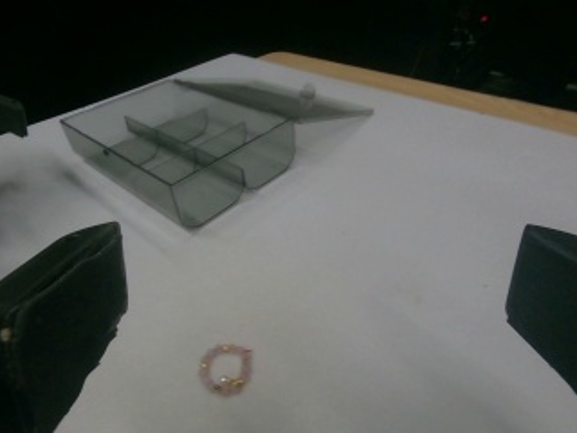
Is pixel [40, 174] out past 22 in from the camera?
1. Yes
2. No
2.
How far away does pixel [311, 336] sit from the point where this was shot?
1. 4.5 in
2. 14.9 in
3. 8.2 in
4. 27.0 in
3.
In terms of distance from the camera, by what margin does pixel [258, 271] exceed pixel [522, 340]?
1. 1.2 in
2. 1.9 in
2.
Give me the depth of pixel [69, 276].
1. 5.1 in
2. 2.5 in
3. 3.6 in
2.
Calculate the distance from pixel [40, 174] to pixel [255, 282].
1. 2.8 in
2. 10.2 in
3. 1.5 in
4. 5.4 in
2.
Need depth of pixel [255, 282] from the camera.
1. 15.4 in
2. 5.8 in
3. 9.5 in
3.
